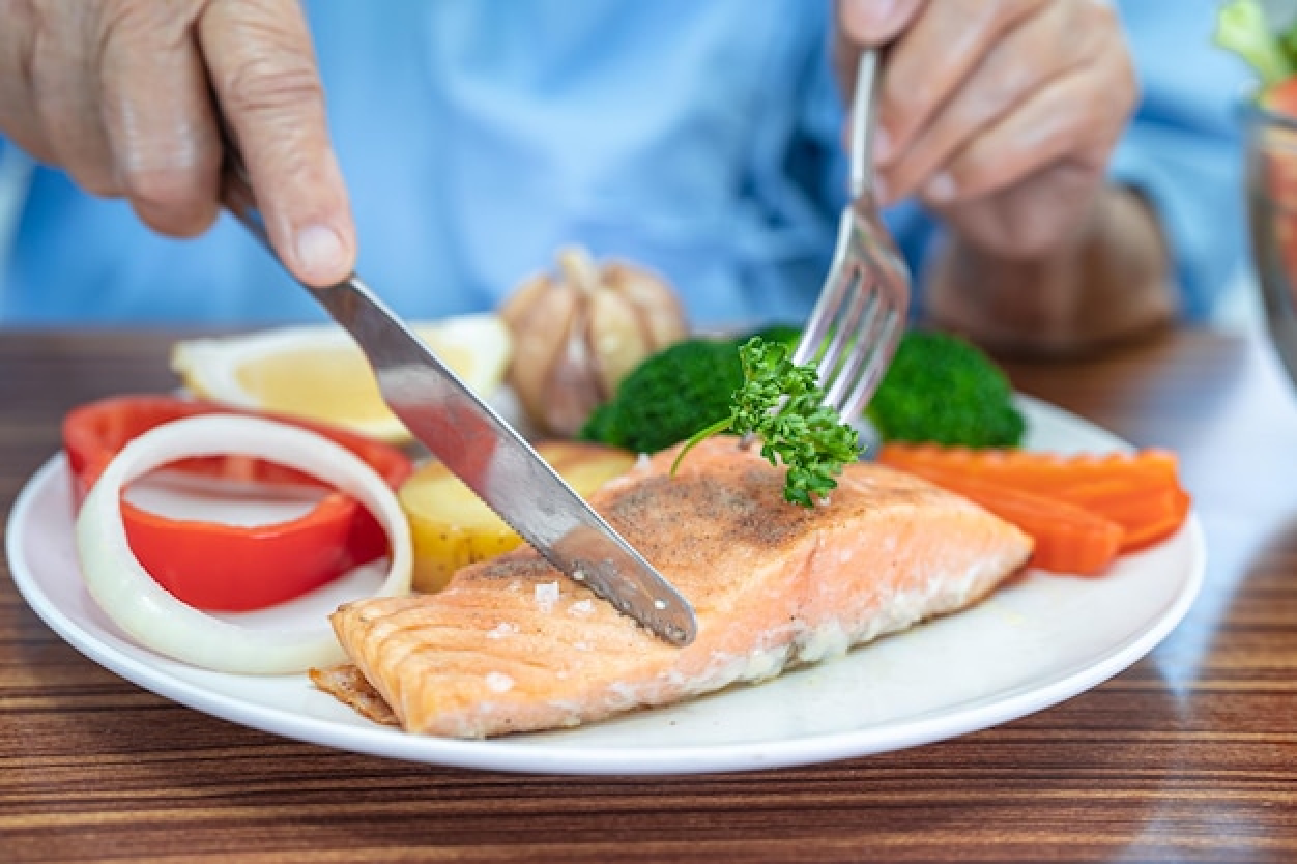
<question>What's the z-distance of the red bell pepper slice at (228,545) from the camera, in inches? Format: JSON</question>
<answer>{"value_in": 19.2}</answer>
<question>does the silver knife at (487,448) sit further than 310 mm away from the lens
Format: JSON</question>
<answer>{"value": true}</answer>
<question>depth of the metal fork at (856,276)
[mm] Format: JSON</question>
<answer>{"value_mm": 566}</answer>
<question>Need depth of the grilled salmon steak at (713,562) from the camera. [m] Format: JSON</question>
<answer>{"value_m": 0.467}</answer>
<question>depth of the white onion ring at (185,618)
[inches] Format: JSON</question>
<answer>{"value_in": 17.9}</answer>
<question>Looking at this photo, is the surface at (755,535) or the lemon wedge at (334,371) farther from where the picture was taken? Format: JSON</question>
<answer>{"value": "lemon wedge at (334,371)"}</answer>
